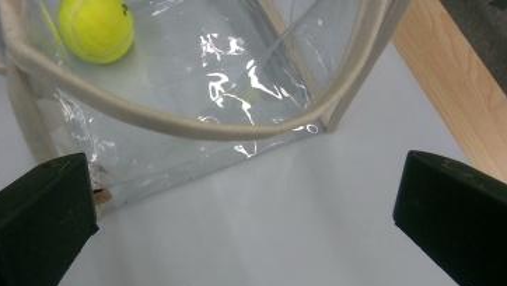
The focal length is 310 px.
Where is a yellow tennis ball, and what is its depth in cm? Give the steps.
Position in the image: (95, 21)
Endpoints: (60, 31), (133, 31)
Span in pixels = 133 − 60 = 73 px
Actual span ≈ 6.2 cm
Distance = focal length × actual span / span in pixels = 310 × 6.2 / 73 = 26.3 cm
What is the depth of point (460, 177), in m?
0.071
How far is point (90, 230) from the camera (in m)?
0.084
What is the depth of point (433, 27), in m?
0.349
